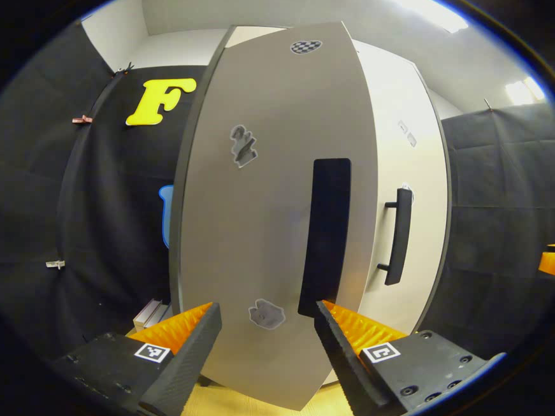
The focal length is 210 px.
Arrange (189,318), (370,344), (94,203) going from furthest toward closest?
(94,203) > (189,318) > (370,344)

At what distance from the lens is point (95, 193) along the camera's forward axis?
57.5 centimetres

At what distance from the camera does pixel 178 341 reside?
7.8 centimetres

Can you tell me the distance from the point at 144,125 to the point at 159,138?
0.117 meters

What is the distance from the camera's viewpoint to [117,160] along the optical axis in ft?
2.035

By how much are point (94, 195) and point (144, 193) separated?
243mm

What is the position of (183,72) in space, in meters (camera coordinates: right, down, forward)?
(-0.452, -0.761, 0.714)

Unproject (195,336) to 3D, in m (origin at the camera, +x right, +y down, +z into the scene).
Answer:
(-0.045, 0.082, 0.086)

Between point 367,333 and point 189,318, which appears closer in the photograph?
point 367,333

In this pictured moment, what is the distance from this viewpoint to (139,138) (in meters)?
0.650

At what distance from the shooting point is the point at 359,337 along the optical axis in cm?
8.4

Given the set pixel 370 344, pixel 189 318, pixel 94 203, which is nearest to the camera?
pixel 370 344

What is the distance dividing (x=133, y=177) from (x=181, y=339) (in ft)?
2.585

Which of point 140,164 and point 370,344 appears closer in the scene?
point 370,344

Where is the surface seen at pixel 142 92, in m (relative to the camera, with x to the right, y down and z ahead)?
(-0.625, -0.620, 0.650)

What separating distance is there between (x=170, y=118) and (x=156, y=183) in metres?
0.321

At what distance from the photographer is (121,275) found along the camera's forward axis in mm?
582

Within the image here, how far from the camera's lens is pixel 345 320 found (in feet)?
0.350

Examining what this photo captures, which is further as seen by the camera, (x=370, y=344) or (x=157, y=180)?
(x=157, y=180)

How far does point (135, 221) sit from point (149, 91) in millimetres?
682

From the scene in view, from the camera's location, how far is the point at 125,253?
601 mm

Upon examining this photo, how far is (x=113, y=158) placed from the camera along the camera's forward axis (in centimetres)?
61.4

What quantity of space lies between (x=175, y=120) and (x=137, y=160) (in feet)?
0.795
